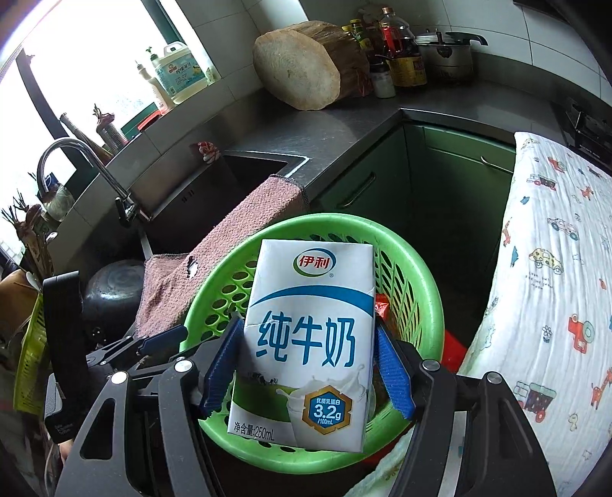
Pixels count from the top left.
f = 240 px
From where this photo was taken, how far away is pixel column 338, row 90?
Around 48.3 cm.
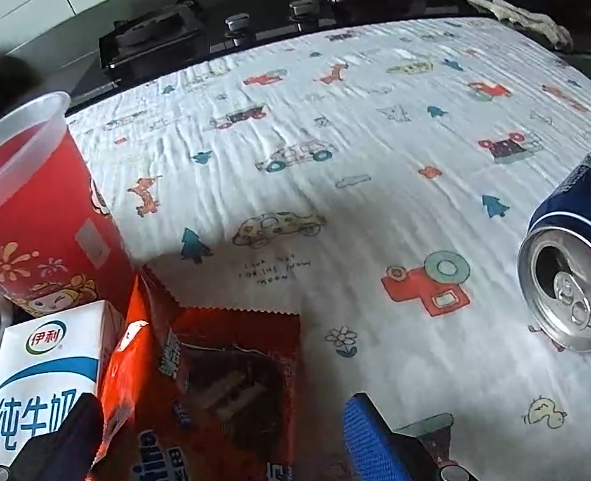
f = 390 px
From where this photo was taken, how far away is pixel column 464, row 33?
Around 40.8 cm.
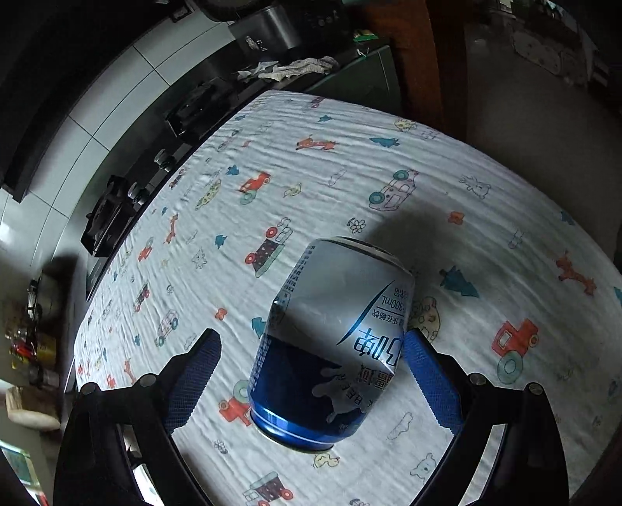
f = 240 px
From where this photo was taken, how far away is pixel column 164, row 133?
Around 62.8 cm.
